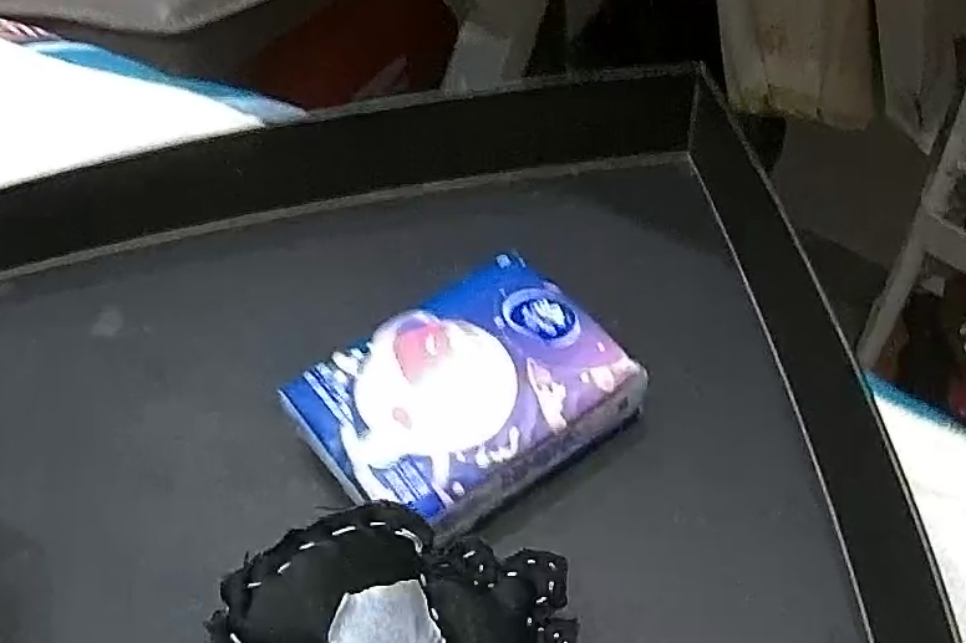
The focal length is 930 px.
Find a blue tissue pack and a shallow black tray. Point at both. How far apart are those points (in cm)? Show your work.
Blue tissue pack: at (478, 389), depth ≈ 20.6 cm
Shallow black tray: at (64, 356), depth ≈ 25.8 cm
Offset across the image ≈ 11.3 cm
Depth offset = 25.8 - 20.6 = 5.2 cm
Straight-line distance = √(offset across the image² + depth offset²) = √(11.3² + 5.2²) = 12.4 cm
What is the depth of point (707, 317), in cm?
23.4
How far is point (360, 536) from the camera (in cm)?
13.2
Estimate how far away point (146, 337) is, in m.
0.257
